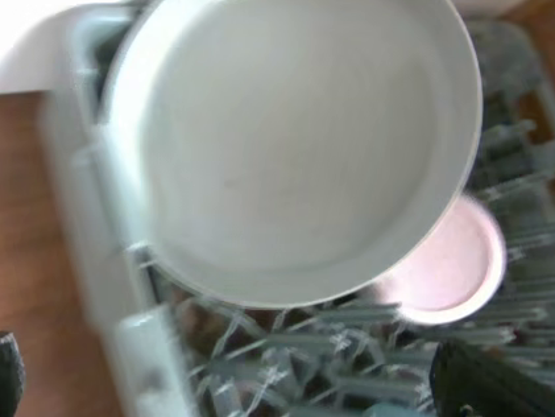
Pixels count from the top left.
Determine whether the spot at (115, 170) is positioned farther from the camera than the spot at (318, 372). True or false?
False

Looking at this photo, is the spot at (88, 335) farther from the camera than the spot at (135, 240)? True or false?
True

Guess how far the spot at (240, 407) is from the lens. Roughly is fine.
298 millimeters

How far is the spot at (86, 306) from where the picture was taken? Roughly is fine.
276 millimeters

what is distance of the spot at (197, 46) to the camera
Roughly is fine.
263 millimeters

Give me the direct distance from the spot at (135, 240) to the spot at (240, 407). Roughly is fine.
161 millimeters

